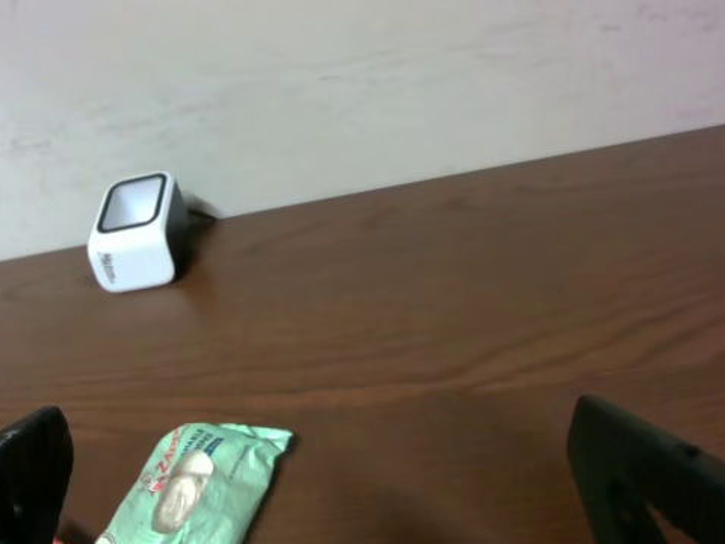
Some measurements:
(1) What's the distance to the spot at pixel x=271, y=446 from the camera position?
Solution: approx. 28.7 centimeters
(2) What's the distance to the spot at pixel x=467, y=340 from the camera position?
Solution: approx. 36.0 centimeters
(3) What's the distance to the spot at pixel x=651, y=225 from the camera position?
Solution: approx. 44.7 centimeters
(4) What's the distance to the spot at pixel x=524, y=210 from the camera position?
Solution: approx. 50.6 centimeters
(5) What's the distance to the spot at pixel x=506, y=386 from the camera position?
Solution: approx. 31.9 centimeters
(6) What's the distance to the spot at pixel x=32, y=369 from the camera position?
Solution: approx. 41.2 centimeters
